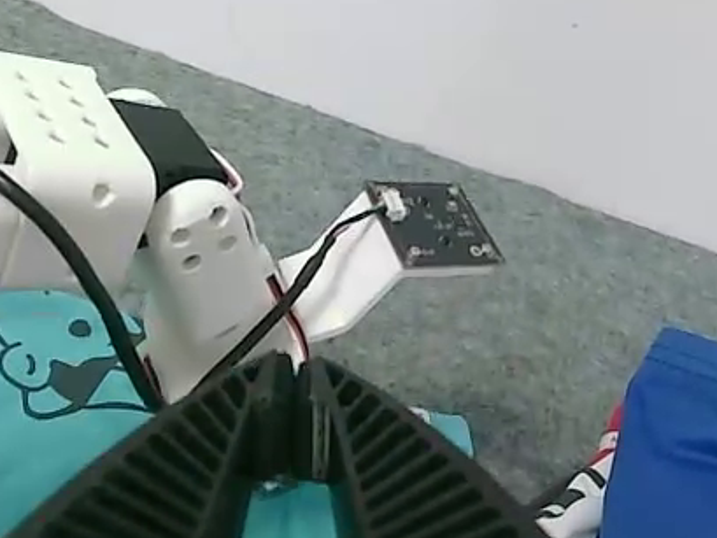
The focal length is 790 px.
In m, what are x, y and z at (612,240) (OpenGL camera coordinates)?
(0.185, 0.021, -0.577)

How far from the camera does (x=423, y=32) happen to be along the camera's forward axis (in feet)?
1.843

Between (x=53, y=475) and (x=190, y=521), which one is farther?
(x=53, y=475)

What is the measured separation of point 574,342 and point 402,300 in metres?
0.107

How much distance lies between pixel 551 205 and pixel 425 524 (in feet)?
1.725

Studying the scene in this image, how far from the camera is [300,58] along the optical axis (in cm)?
60.2

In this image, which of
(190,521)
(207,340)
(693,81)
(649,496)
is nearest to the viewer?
(190,521)

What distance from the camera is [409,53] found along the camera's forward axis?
57.4 cm

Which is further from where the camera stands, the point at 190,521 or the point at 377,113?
the point at 377,113

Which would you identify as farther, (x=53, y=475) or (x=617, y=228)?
(x=617, y=228)

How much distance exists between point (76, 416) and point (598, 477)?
232mm

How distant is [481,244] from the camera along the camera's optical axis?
0.839 ft

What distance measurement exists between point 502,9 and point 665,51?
0.111m

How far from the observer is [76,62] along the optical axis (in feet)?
1.970

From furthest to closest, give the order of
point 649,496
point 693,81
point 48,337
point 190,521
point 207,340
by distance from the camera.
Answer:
point 693,81
point 48,337
point 649,496
point 207,340
point 190,521

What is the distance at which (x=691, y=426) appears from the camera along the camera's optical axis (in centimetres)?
34.4

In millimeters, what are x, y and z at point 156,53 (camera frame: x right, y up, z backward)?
(-165, 176, -638)

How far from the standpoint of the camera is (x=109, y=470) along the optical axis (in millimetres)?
97

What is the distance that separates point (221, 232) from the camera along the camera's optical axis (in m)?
0.200

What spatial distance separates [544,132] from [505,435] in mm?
260

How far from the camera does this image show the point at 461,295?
490mm

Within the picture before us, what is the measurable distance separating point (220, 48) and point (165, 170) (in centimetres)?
45.9

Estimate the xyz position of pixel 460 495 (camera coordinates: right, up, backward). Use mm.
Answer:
(12, -27, -97)
